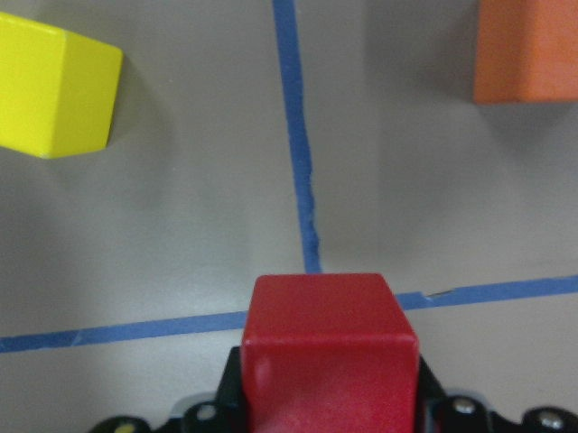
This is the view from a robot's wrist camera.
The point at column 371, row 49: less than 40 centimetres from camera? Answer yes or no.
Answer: yes
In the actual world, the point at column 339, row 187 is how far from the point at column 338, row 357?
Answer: ~10.5 centimetres
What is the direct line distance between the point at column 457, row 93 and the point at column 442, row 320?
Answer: ~11.6 centimetres
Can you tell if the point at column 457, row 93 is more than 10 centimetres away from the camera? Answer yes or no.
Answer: yes
